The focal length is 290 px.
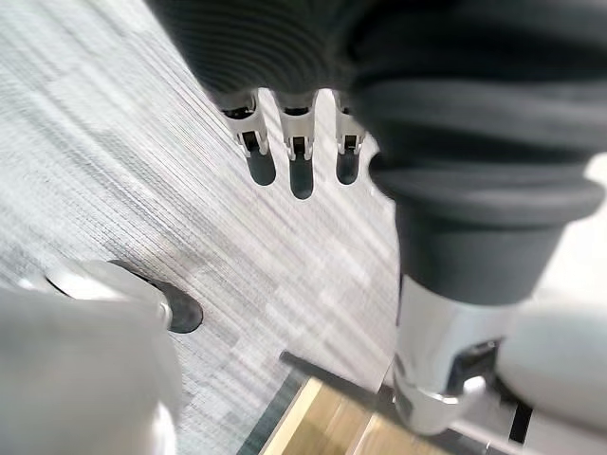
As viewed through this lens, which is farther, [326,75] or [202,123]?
[202,123]

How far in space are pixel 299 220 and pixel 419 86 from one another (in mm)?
630

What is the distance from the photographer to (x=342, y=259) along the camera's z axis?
72.3 cm

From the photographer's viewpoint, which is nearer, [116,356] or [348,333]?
[116,356]

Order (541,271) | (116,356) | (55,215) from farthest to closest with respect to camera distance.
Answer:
(55,215)
(116,356)
(541,271)

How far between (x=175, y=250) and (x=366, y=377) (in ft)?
1.774

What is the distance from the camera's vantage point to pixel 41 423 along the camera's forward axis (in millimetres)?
180

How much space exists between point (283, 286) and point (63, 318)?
19.22 inches

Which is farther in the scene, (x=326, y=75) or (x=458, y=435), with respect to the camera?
(x=458, y=435)

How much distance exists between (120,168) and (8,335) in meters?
0.446

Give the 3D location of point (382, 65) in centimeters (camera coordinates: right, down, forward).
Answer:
(1.2, -2.8, 4.7)

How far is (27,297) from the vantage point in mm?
152

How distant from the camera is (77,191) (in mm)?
462

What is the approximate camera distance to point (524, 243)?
0.047 m

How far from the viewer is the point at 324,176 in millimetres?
727

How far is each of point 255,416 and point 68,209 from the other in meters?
0.497

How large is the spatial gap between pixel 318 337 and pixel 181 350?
0.954 feet

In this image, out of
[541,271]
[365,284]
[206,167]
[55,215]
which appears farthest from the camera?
[365,284]

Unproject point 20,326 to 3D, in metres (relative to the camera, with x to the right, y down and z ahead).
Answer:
(-0.137, 0.043, 0.133)

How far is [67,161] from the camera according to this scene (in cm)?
45.9

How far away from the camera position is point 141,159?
1.684 ft

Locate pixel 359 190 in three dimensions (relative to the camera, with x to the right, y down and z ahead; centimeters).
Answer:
(13.2, -12.5, 78.5)

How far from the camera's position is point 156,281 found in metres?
0.502
